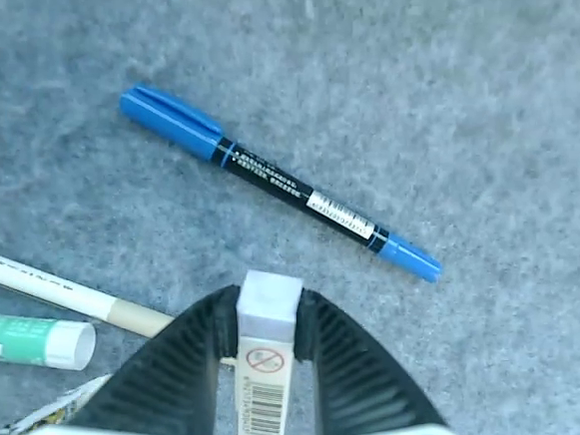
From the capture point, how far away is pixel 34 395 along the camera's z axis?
210mm

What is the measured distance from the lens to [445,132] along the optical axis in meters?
0.179

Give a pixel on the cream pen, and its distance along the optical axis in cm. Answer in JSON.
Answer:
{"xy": [56, 288], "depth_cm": 19.0}

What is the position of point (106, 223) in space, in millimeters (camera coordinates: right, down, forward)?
(-78, 3, 192)

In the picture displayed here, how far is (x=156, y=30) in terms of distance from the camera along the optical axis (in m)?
0.177

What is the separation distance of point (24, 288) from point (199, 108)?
0.106 m

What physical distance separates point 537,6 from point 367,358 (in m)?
0.151

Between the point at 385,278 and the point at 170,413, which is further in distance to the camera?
the point at 385,278

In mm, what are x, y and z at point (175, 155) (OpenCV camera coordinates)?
(-47, -26, 185)

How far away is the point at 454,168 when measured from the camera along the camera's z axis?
181mm

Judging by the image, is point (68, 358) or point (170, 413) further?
point (68, 358)

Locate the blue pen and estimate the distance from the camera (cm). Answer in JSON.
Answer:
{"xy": [276, 181], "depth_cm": 17.6}

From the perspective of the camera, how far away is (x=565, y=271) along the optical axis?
7.35 inches

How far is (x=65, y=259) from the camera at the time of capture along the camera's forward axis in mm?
196

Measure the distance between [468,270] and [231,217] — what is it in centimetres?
10.2

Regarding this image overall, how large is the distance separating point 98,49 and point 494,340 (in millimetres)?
204

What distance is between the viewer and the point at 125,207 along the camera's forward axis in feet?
0.626

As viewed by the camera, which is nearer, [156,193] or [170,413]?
[170,413]

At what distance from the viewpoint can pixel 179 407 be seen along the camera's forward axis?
0.085m
